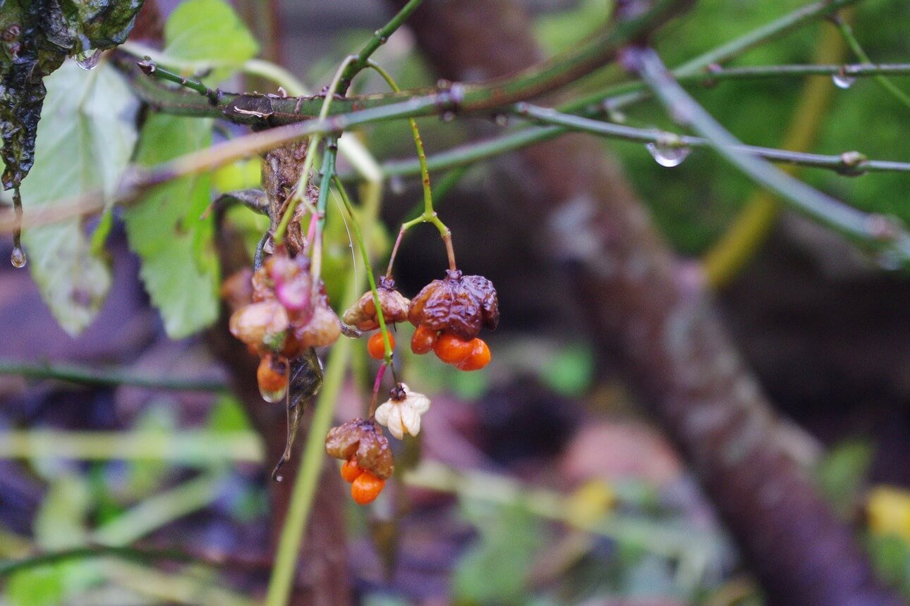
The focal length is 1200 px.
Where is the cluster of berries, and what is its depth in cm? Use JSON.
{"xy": [436, 317], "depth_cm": 15.2}
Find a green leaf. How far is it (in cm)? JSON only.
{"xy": [75, 170], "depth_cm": 19.7}
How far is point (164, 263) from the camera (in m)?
0.213
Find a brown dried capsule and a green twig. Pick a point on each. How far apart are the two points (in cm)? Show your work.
Brown dried capsule: at (457, 305), depth ≈ 15.2 cm
Green twig: at (425, 184), depth ≈ 14.6 cm
Difference in the image plane ≈ 1.5 cm
Depth difference = 15.2 - 14.6 = 0.6 cm
Straight-line distance = √(difference in the image plane² + depth difference²) = √(1.5² + 0.6²) = 1.6 cm
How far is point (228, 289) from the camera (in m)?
0.227
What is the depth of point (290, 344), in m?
0.133
